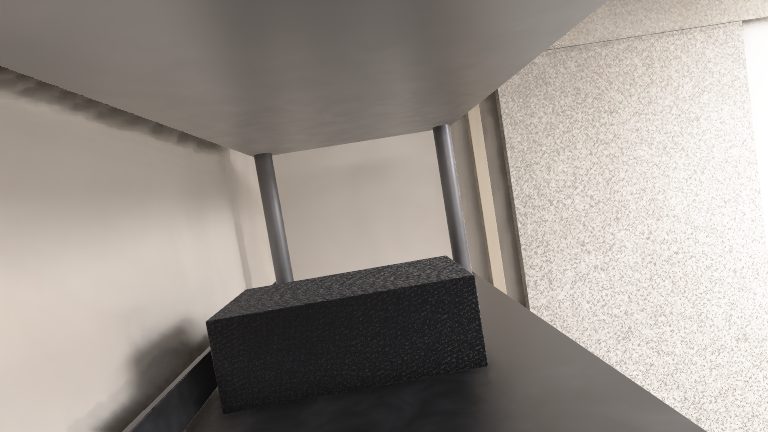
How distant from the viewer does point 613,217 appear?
1365mm

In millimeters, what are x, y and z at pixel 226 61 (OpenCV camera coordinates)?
(-144, -141, 386)

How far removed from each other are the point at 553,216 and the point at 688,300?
538 millimetres

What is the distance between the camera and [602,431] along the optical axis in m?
0.376

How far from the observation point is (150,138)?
69.0 centimetres

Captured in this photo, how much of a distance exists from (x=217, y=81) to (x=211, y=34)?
0.120m

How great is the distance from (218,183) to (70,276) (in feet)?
1.799

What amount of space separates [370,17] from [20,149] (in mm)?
369

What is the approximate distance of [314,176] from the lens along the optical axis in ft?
4.587

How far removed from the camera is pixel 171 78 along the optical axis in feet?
1.335

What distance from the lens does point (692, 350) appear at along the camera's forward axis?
1400 mm

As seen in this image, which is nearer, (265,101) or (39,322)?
(39,322)

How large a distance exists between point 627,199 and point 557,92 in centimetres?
41.4

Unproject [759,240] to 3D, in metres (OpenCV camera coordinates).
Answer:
(1.240, 0.081, 1.394)

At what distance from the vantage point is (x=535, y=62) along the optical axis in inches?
52.28

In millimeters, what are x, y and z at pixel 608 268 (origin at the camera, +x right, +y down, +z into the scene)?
(729, 171, 1372)

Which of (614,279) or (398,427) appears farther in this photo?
(614,279)

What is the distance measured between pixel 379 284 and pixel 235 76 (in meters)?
0.308

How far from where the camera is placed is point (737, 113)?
137.0 centimetres

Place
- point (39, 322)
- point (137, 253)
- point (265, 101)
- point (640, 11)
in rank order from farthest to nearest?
point (640, 11), point (137, 253), point (265, 101), point (39, 322)

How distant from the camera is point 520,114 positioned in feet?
4.374

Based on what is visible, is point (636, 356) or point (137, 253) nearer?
point (137, 253)

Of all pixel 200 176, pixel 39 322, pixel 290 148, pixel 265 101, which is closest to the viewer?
pixel 39 322
